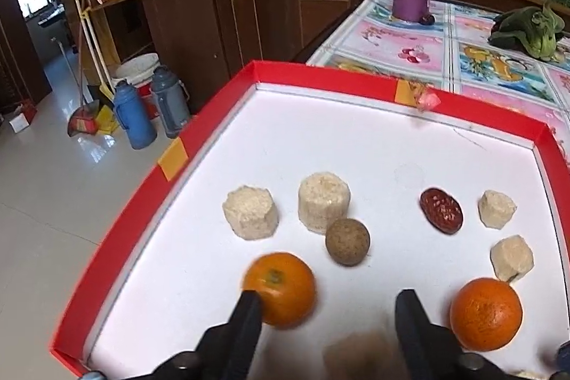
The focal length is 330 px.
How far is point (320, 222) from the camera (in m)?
0.160
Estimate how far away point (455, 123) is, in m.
0.240
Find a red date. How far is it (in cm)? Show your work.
Pixel: (441, 207)
Edges: (423, 191), (459, 228)
Apparent size = √((459 - 423)² + (228 - 191)²) = 52 px
Actual size ≈ 2.8 cm
Depth = focal length × actual size / apparent size = 330 × 2.8 / 52 = 17.8 cm
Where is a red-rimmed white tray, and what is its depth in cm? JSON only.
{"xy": [162, 277], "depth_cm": 15.3}
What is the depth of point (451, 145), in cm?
22.7
